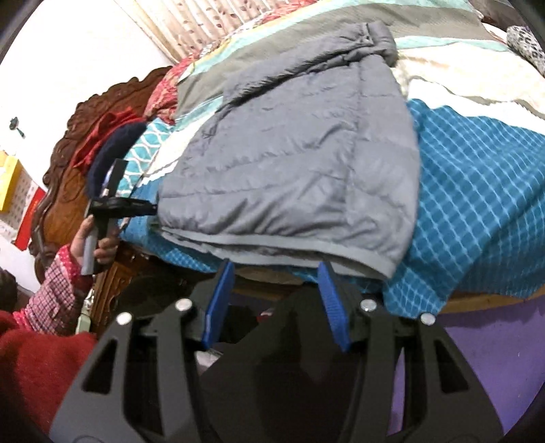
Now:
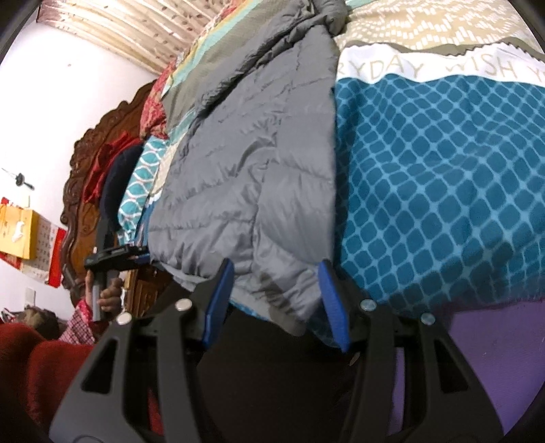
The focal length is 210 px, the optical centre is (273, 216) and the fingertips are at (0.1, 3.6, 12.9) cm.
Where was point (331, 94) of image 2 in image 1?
[406, 106]
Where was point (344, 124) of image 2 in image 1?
[418, 128]
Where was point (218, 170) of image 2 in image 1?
[288, 142]
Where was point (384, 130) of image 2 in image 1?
[442, 138]
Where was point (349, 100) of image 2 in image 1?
[420, 113]
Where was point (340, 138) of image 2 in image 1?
[418, 135]
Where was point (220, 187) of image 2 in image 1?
[292, 157]
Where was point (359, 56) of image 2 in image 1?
[423, 88]
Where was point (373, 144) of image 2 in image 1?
[436, 146]
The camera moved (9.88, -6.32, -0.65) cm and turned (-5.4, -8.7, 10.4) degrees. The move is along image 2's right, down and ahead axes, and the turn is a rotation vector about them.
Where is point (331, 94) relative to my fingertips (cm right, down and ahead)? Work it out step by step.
Same point in image 1: (406, 106)
Lens distortion: too large to triangulate
Depth ≈ 14.4 cm
Right of the camera ≈ 4.7 cm
Down from the camera ≈ -9.8 cm
From the fingertips = (right, down, depth) - fingertips = (4.7, -9.8, 14.4) - (0.1, 3.6, 12.9) = (4.6, -13.4, 1.5) cm
Would the fingertips close on that exact spot? no
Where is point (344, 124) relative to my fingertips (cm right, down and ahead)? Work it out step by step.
Same point in image 1: (418, 128)
Lens distortion: too large to triangulate
Depth ≈ 13.7 cm
Right of the camera ≈ 5.2 cm
Down from the camera ≈ -6.7 cm
From the fingertips = (right, down, depth) - fingertips = (5.2, -6.7, 13.7) - (0.1, 3.6, 12.9) = (5.1, -10.3, 0.8) cm
Would the fingertips close on that exact spot? no
